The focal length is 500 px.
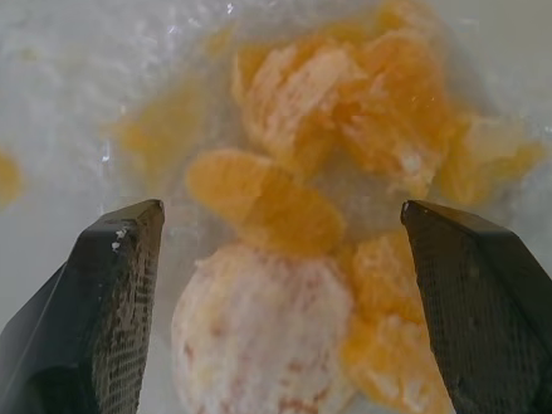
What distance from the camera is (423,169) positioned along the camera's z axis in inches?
4.96

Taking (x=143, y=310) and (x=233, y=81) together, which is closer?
(x=143, y=310)

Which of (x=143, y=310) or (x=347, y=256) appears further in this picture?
(x=347, y=256)

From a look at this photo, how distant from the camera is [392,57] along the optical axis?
0.12m

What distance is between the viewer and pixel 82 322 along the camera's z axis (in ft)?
0.20

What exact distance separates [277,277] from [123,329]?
59 mm

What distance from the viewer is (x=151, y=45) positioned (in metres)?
0.14

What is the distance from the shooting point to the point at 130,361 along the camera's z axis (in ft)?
0.25

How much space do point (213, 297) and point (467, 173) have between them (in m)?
0.07

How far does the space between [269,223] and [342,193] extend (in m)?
0.02

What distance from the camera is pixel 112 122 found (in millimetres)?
144

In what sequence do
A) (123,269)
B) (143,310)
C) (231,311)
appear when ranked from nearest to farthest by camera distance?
1. (123,269)
2. (143,310)
3. (231,311)

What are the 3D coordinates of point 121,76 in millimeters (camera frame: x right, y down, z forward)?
(-46, -39, 144)

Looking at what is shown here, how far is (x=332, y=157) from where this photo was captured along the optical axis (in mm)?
138

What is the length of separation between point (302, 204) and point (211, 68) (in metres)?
0.05

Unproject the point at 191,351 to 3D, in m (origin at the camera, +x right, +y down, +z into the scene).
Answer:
(-0.021, 0.036, 0.126)

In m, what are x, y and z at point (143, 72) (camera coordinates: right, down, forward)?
(-0.039, -0.040, 0.144)

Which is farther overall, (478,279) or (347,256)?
(347,256)

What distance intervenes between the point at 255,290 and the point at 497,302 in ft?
0.21

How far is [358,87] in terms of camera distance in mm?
123

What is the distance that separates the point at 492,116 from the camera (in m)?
0.14

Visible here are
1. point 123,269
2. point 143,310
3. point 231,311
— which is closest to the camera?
point 123,269

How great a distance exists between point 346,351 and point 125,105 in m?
0.09
